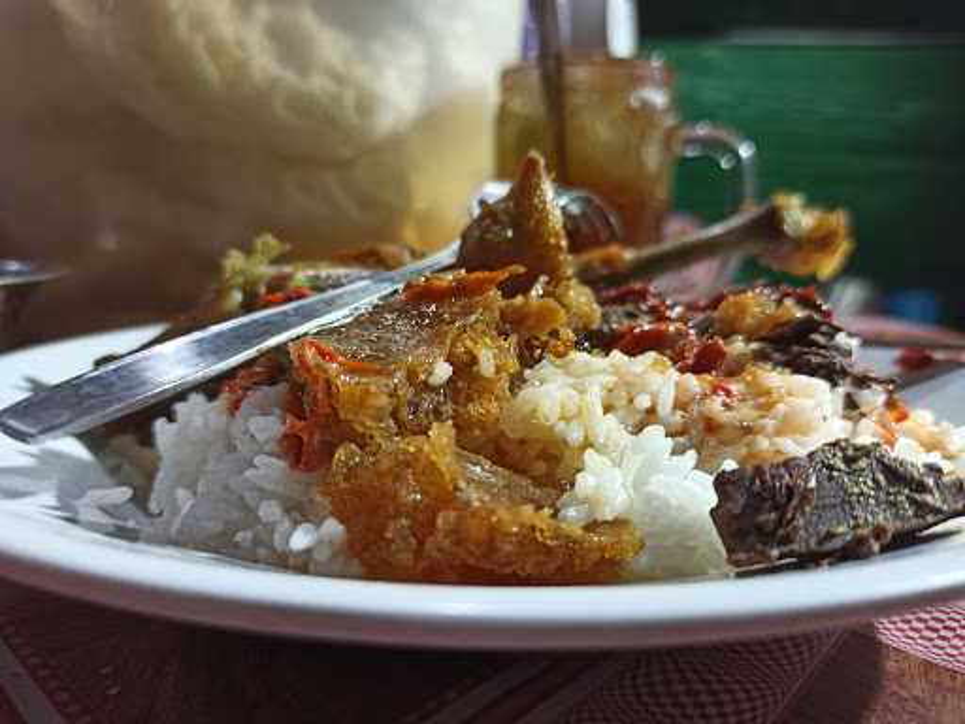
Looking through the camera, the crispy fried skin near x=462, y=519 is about 31.4 cm away.
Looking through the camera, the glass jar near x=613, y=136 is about 62.3 cm away.
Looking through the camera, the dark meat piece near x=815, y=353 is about 39.5 cm away.
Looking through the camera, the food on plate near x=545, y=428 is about 35.0 cm away.
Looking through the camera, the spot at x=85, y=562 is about 28.3 cm away.
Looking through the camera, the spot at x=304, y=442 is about 35.1 cm away.
